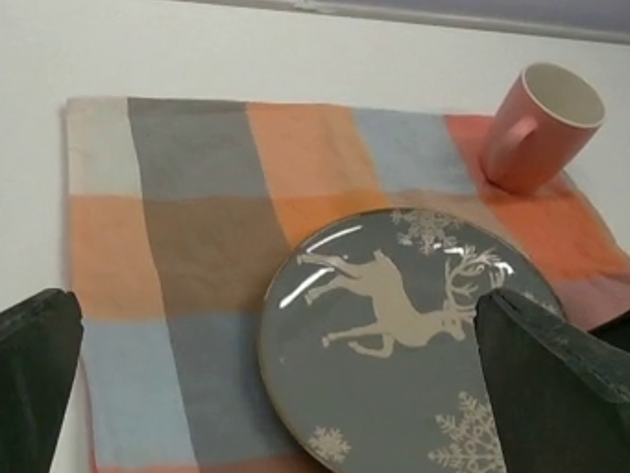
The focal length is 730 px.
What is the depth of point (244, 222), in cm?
54.4
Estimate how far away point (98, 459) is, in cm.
40.0
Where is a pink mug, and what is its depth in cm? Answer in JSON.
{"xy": [553, 109], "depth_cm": 63.1}
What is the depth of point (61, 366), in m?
0.139
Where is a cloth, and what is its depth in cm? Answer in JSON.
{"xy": [196, 196], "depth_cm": 54.6}
